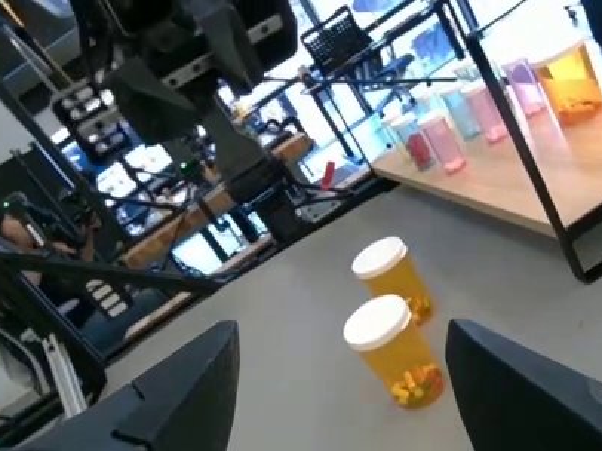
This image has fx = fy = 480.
Q1. Pushing it away from the image centre, which direction does the pink bottle near (435, 125) go: left or right?
A1. Right.

Q2. Taking image rows numbered from the top, is the row of the white cap near (378, 321) minus the row of the pink bottle near (435, 125) positive or negative?
A2. Positive.

Q3. To grab the pink bottle near (435, 125), should the gripper move toward the right or left side of the image?
A3. Right.

Q4. Suppose both were swapped for identical balls at the same spots. Which ball would appear larger, the pink bottle near (435, 125) or the white cap near (378, 321)?
A4. The white cap.

